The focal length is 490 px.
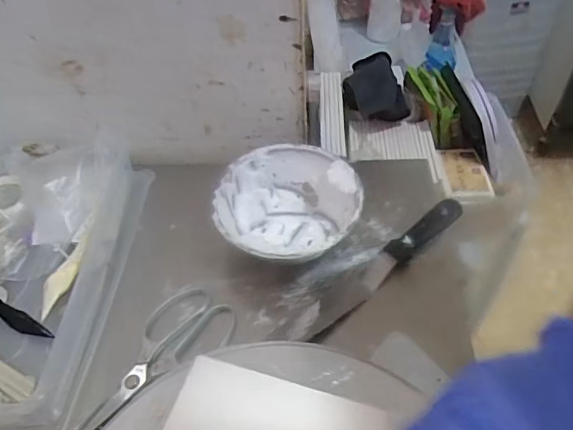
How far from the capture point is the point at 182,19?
547 millimetres

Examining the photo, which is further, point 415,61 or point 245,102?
point 415,61

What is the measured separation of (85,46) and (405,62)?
2.806 ft

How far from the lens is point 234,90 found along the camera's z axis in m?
0.608

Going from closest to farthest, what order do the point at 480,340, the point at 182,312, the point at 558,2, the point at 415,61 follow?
the point at 182,312
the point at 415,61
the point at 480,340
the point at 558,2

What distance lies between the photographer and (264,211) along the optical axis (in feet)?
2.033

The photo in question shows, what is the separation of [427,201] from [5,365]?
1.662 feet

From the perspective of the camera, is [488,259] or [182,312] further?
[488,259]

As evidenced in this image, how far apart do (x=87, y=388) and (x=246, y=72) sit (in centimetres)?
38.4

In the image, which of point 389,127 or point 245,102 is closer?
point 245,102

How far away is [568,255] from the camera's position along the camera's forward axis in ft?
4.787

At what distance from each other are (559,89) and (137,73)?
5.295 ft

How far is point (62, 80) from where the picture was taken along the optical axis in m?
0.615

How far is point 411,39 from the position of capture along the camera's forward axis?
117.4 centimetres

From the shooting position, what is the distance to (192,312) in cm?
53.7

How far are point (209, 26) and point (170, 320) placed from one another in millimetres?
330

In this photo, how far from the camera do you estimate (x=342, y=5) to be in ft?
4.347

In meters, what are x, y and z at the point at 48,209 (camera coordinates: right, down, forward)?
(-0.282, -0.007, 0.582)

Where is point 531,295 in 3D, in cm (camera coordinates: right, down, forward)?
(70.7, 23.4, 141.9)

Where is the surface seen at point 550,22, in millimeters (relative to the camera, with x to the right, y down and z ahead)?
(831, -608, 1548)

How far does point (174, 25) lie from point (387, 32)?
909 millimetres

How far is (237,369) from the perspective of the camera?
344 millimetres

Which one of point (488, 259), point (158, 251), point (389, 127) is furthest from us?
point (488, 259)
